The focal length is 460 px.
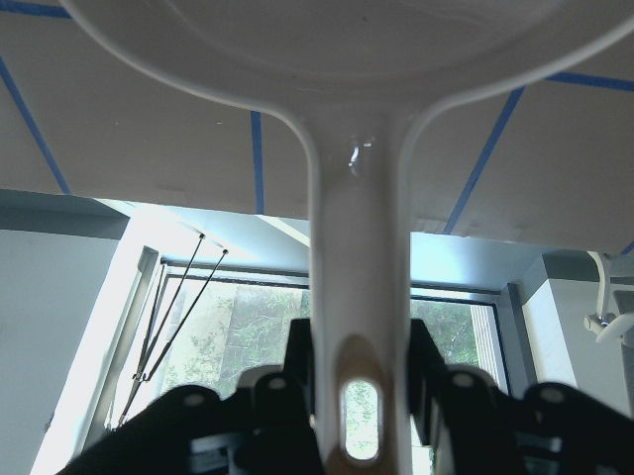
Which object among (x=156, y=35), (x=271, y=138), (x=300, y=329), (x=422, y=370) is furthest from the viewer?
(x=271, y=138)

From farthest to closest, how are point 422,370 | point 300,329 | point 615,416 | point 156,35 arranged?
1. point 156,35
2. point 300,329
3. point 422,370
4. point 615,416

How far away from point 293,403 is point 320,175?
6.8 cm

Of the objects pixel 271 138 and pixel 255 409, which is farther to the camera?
pixel 271 138

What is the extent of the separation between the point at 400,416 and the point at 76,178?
534 mm

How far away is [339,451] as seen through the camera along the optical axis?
0.14 meters

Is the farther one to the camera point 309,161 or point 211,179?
point 211,179

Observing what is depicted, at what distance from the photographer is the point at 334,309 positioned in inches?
5.48

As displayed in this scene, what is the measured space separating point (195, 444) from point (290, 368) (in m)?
0.03

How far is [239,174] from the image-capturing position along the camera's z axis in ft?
1.75

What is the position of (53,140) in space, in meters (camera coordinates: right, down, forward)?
(-0.295, -0.104, 0.503)

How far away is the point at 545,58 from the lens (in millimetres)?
150

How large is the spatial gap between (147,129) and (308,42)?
0.36 m

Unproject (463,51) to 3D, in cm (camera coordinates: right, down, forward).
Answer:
(5.2, -7.0, 17.6)

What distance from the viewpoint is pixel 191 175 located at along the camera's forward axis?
0.54 m

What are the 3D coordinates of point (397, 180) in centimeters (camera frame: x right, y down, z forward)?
(2.2, -1.7, 14.0)

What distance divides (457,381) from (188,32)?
15.8cm

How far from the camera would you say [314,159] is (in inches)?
5.58

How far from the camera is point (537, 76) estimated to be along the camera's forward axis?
14.9 centimetres

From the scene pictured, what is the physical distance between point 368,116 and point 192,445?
100mm

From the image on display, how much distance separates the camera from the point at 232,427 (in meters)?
0.10

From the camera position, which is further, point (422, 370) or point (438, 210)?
point (438, 210)

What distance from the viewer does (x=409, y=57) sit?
0.18 m
